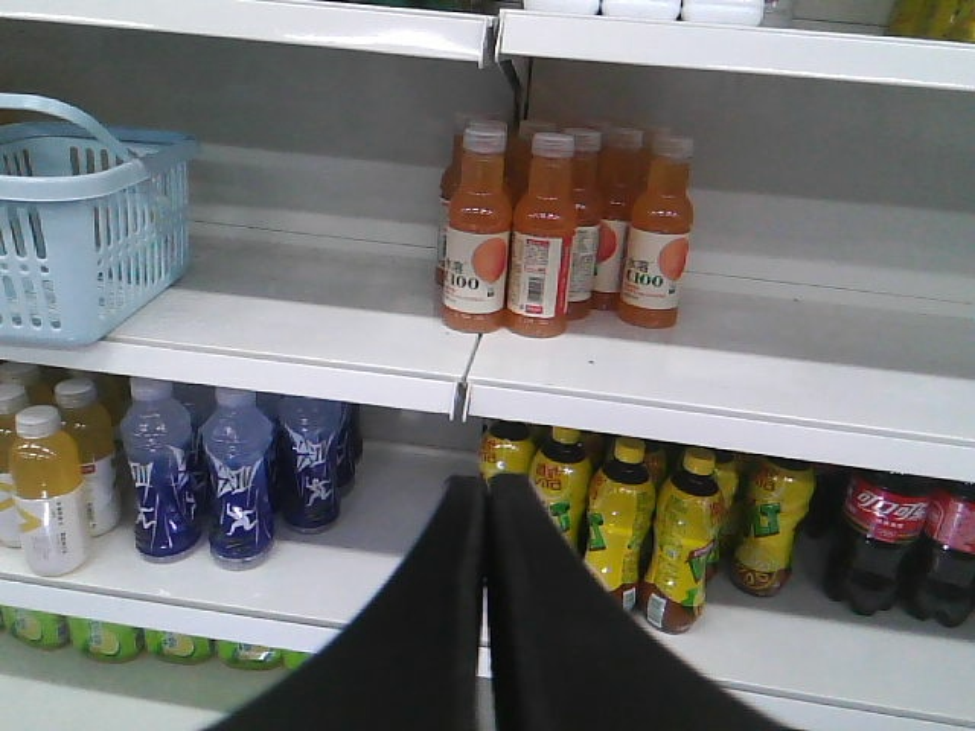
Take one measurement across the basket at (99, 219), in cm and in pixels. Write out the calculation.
True size: about 18.7 cm
Endpoints: (99, 122), (99, 338)
Size in the image = 338 - 122 = 216 px
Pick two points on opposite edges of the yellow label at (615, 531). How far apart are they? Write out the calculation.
True size: about 5.7 cm
Endpoints: (588, 526), (643, 537)
Size in the image = sqrt((643 - 588)^2 + (537 - 526)^2) = 56 px
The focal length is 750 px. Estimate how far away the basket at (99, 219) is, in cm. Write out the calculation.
Depth = focal length * true size / size in the image = 750 * 18.7 / 216 = 64.9 cm
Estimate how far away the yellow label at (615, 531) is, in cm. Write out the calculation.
Depth = focal length * true size / size in the image = 750 * 5.7 / 56 = 76.3 cm
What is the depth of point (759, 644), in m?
0.80
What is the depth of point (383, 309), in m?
0.81
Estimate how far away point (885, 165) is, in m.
0.87
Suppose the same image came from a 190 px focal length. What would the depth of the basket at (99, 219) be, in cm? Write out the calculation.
Depth = focal length * true size / size in the image = 190 * 18.7 / 216 = 16.4 cm
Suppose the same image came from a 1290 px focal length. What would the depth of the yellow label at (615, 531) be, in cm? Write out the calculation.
Depth = focal length * true size / size in the image = 1290 * 5.7 / 56 = 131.3 cm
